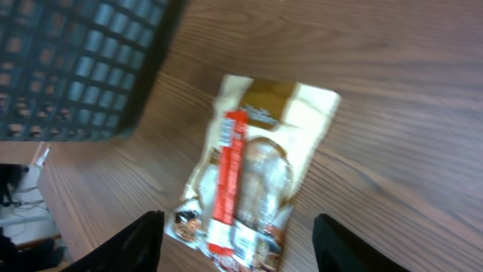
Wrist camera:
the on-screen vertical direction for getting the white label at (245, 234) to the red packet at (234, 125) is up
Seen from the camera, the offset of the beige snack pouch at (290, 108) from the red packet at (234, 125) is 6.1 centimetres to the right, 1.8 centimetres up and 1.8 centimetres back.
